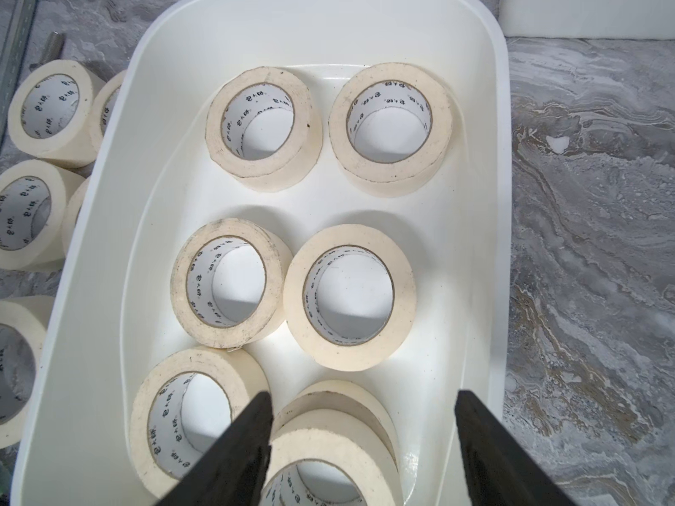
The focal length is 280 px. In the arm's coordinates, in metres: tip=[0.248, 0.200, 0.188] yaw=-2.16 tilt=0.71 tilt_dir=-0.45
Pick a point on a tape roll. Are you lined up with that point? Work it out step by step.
Tape roll: pixel (265, 88)
Where the gripper would land if lowered vertically: (389, 358)
Offset right in the image: about -0.131 m
Offset up in the image: about 0.255 m
Image right, in the arm's axes = (cos(yaw), sin(yaw)) = (cos(-2.16), sin(-2.16)) = (-0.556, -0.831)
Image up, in the arm's axes = (-sin(yaw), cos(yaw)) = (0.831, -0.556)
Move = offset right * image right + offset up * image up = -0.131 * (-0.556, -0.831) + 0.255 * (0.831, -0.556) = (0.285, -0.033) m
Goal = tip + move = (0.248, 0.200) + (0.285, -0.033) = (0.533, 0.167) m
Distance to move = sqrt(0.285^2 + (-0.033)^2) = 0.287 m
Lined up (within 0.02 m)? 0.287 >= 0.02, so no
